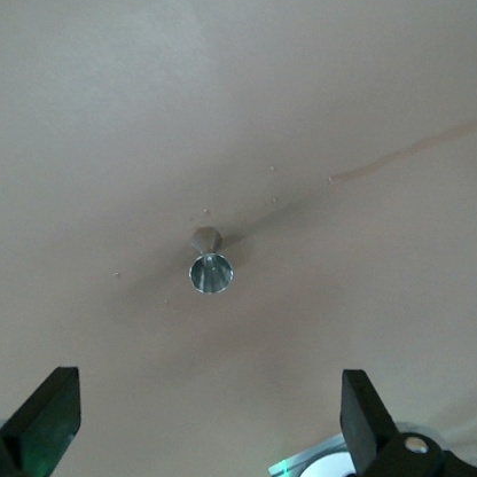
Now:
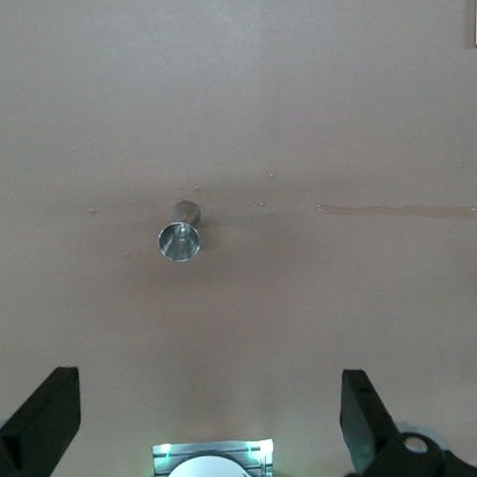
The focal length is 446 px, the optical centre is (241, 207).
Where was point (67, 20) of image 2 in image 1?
[13, 105]
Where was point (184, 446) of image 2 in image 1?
[297, 457]
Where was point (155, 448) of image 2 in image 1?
[271, 470]
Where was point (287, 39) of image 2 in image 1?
[232, 31]
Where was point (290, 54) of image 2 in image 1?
[241, 44]
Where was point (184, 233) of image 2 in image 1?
[212, 261]
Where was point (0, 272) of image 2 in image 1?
[56, 367]
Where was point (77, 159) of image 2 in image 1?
[81, 233]
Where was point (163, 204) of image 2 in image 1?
[180, 240]
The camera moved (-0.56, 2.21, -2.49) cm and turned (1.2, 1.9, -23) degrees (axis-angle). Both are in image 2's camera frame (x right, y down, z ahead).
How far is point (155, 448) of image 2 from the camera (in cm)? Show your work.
In image 1: (271, 470)
Lens distortion: small
With the camera's turn undone = (271, 470) rotated by (-1.2, -1.9, 23) degrees = (148, 471)
Parallax in y = 471 - 448 = 23 px
Pixels from centre = 471 - 207 = 264 px
Depth = (focal length * move down - pixels from centre * move ahead) / parallax = (446 * 2.21 - 264 * (-2.49)) / 23 = (985.66 - (-657.36)) / 23 = 1643.02 / 23 = 71.4 cm
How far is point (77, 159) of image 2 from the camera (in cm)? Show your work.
In image 1: (81, 233)
Lens distortion: small
With the camera's turn undone = (81, 233) rotated by (-1.2, -1.9, 23) degrees = (65, 174)
Parallax in y = 174 - 159 = 15 px
Pixels from centre = 174 - 207 = -33 px
Depth = (focal length * move down - pixels from centre * move ahead) / parallax = (446 * 2.21 - (-33) * (-2.49)) / 15 = (985.66 - 82.17) / 15 = 903.49 / 15 = 60.2 cm
